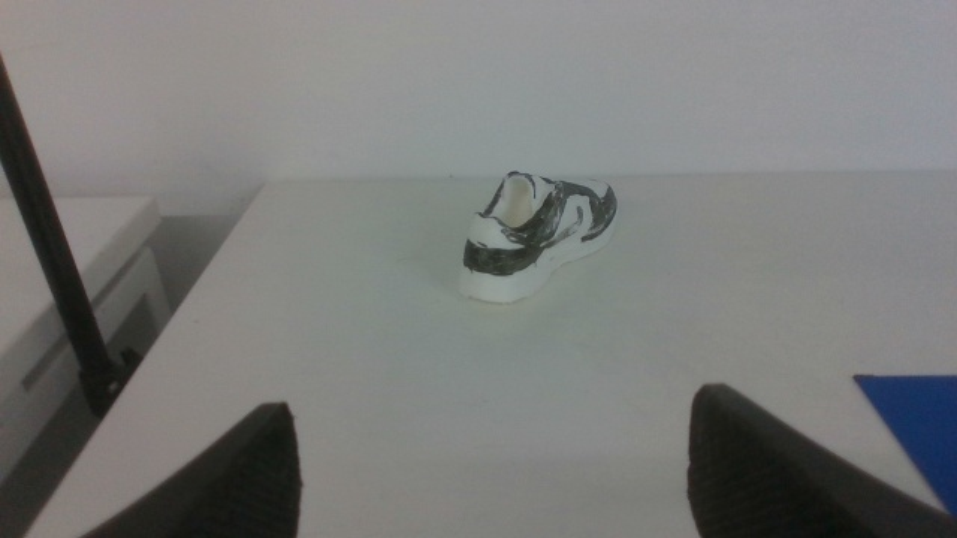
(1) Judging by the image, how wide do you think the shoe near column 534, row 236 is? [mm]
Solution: approx. 78 mm
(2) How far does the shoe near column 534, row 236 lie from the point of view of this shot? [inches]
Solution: approx. 17.3 in
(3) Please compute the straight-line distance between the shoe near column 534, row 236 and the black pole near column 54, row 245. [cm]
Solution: approx. 29.4 cm
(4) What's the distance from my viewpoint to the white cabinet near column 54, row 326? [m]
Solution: approx. 0.455 m
